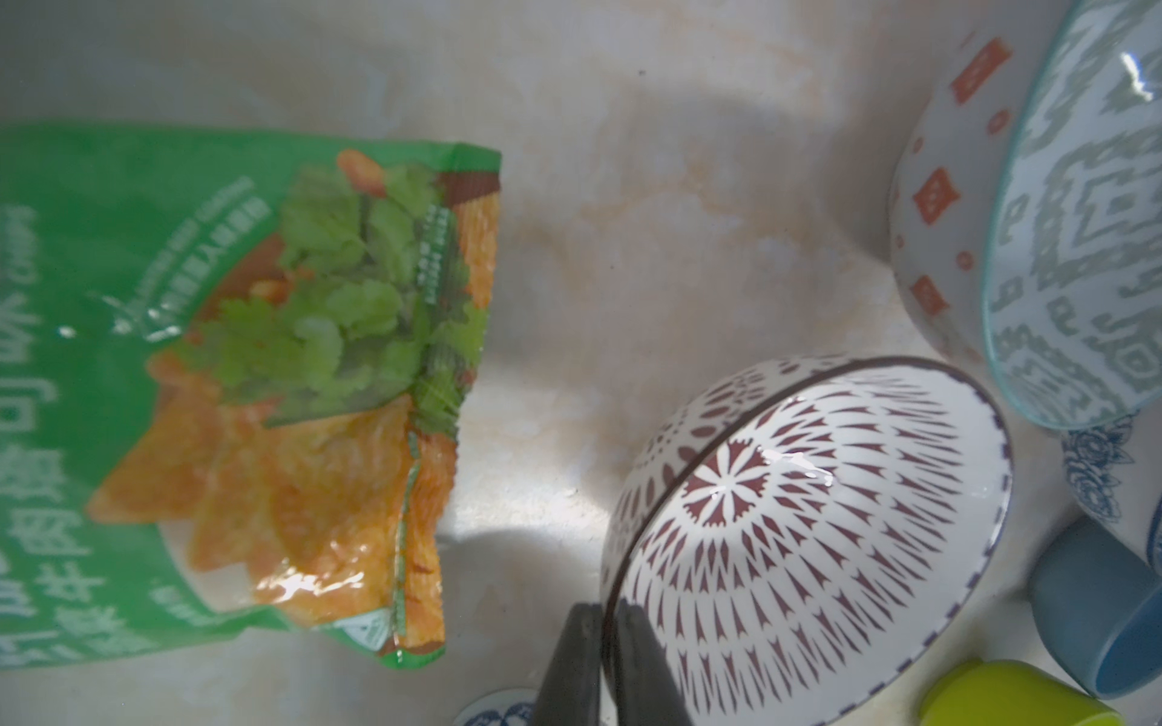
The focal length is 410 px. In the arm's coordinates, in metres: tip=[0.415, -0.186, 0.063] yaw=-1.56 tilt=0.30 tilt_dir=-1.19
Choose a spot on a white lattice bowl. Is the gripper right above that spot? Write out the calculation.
White lattice bowl: at (817, 534)
Spot straight below the gripper: (553, 487)
Gap right in the image ≈ 0.083 m
Gap up in the image ≈ -0.012 m
Image right, in the arm's axes = (cos(yaw), sin(yaw)) = (cos(-1.56), sin(-1.56)) = (0.011, -1.000)
Image up, in the arm's axes = (-sin(yaw), cos(yaw)) = (1.000, 0.011)
Move = gap right × image right + gap up × image up = 0.083 × (0.011, -1.000) + (-0.012) × (1.000, 0.011) = (-0.011, -0.083) m
Goal = tip + move = (0.415, -0.186) + (-0.011, -0.083) = (0.404, -0.269) m
Distance to move = √((-0.011)² + (-0.083)²) = 0.084 m
Lined up (within 0.02 m)? 0.084 ≥ 0.02, so no
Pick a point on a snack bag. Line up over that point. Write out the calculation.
Snack bag: at (219, 377)
Spot straight below the gripper: (553, 487)
Gap right in the image ≈ -0.063 m
Gap up in the image ≈ 0.057 m
Image right, in the arm's axes = (cos(yaw), sin(yaw)) = (cos(-1.56), sin(-1.56)) = (0.011, -1.000)
Image up, in the arm's axes = (-sin(yaw), cos(yaw)) = (1.000, 0.011)
Move = gap right × image right + gap up × image up = -0.063 × (0.011, -1.000) + 0.057 × (1.000, 0.011) = (0.056, 0.064) m
Goal = tip + move = (0.415, -0.186) + (0.056, 0.064) = (0.471, -0.122) m
Distance to move = √(0.056² + 0.064²) = 0.085 m
Already lined up (within 0.02 m)? 0.085 ≥ 0.02, so no
